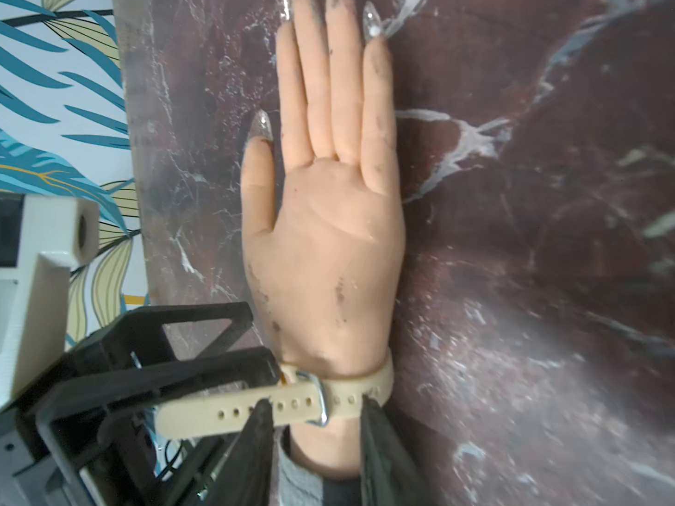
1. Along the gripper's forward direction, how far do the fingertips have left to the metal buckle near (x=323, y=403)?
0.018m.
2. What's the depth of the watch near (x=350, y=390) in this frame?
0.123m.
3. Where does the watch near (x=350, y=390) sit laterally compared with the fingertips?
0.014m right.
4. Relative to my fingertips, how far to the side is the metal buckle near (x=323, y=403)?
0.003m right.
